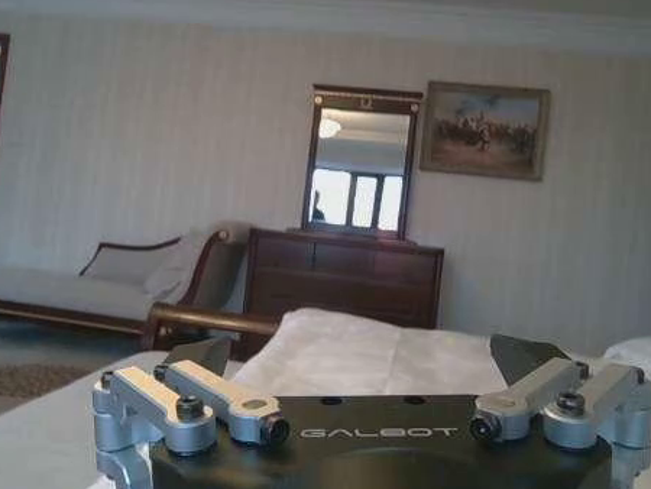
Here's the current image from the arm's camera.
[request] What is the distance between the camera and the surface at (143, 175) in meters? Round it.
[reply] 4.0 m, roughly.
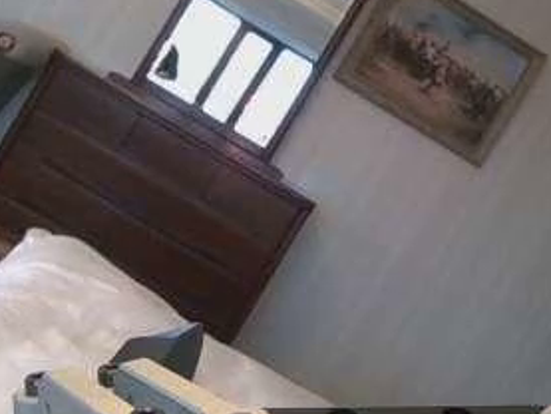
[request] What is the distance between the camera and the framed painting at (442, 62) in meters? Round it.
[reply] 3.5 m, roughly.
